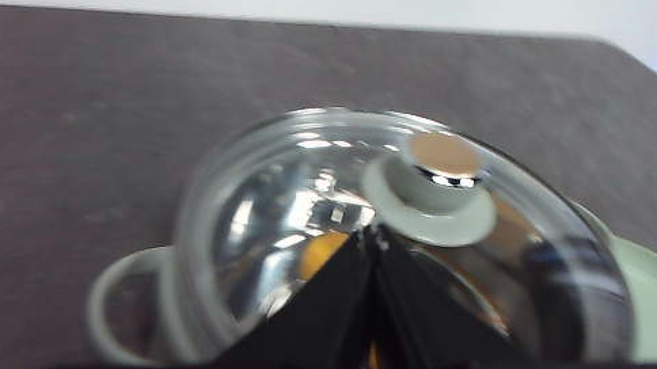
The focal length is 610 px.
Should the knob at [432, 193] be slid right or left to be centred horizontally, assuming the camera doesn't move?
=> Left
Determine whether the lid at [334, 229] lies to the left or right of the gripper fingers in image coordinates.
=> Left
